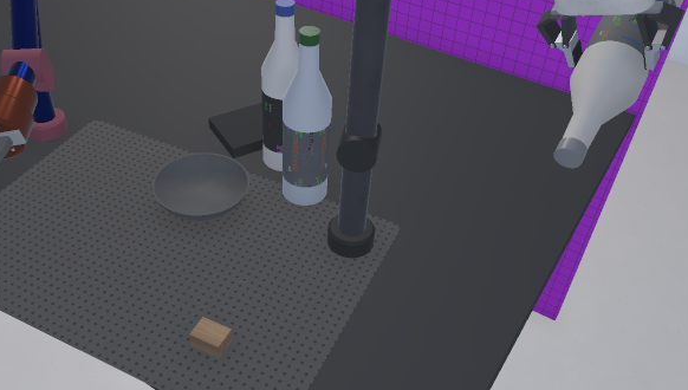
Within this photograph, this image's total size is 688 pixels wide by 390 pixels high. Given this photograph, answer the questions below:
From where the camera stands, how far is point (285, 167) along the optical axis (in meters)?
1.108

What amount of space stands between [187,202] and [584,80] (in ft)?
2.103

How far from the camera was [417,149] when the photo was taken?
1277mm

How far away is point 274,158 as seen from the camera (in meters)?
1.191

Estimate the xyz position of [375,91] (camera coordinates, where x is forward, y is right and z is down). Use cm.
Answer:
(87.8, 3.9, -13.2)

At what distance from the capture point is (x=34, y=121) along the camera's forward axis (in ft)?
3.978

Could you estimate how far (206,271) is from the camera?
1017 millimetres

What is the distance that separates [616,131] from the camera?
1357 mm

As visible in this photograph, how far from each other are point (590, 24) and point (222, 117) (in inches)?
28.63

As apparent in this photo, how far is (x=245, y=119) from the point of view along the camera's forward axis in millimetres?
1276

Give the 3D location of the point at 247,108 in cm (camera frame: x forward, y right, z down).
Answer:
(130.6, -18.5, -16.7)

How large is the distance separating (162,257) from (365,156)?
1.166 ft

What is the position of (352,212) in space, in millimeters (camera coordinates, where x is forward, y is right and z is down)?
(1011, 12, 25)

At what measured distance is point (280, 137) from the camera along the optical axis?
115.7 cm

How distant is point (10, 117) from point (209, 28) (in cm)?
72.3

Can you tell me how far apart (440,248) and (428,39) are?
2.096ft

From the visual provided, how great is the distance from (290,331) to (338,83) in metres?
0.647

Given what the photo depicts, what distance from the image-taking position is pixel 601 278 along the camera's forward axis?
1.953m
